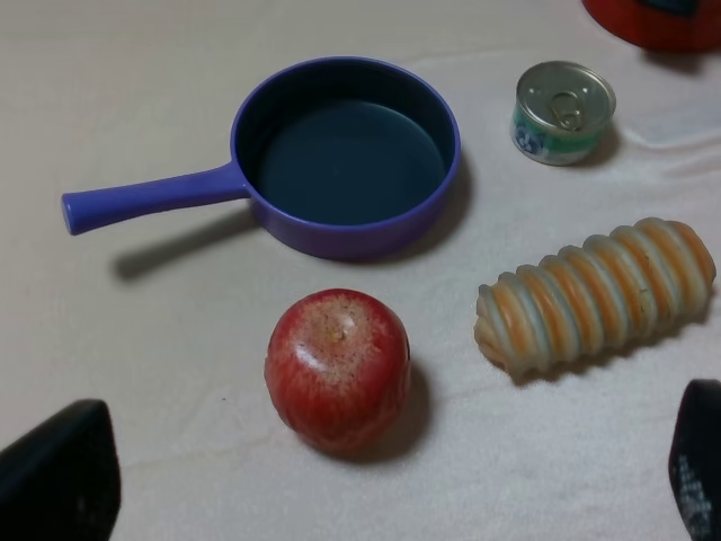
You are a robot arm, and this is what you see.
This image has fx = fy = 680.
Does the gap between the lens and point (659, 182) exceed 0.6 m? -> no
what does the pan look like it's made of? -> Plastic, by the look of it
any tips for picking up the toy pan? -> Grip it by the handle, keep it level
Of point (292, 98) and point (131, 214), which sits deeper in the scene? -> Point (292, 98).
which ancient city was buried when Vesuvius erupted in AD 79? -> Pompeii was buried by the eruption, along with nearby Herculaneum.
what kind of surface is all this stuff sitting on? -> A pale, off-white cloth-like surface
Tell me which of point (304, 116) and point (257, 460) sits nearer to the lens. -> I'd say point (257, 460).
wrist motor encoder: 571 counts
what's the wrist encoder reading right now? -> 571 counts
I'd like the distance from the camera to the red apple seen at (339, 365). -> About 0.315 m.
